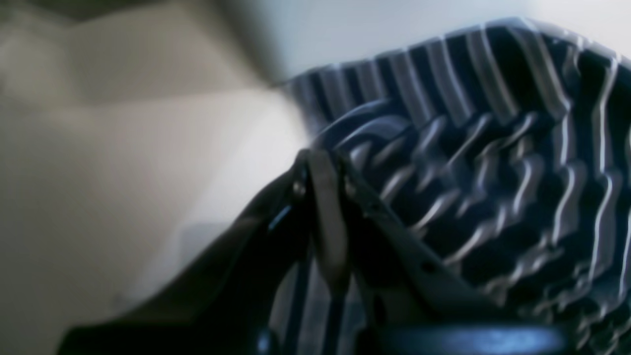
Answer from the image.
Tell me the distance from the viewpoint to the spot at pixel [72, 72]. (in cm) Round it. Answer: Around 22 cm.
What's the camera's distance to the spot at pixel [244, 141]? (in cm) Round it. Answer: Roughly 20 cm.
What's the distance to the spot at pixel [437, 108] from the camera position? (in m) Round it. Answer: Approximately 0.19 m.
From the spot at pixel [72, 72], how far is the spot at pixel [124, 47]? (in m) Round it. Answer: Somewhere around 0.05 m.
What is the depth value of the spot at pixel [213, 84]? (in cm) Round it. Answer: About 21 cm.
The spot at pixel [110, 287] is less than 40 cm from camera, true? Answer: Yep
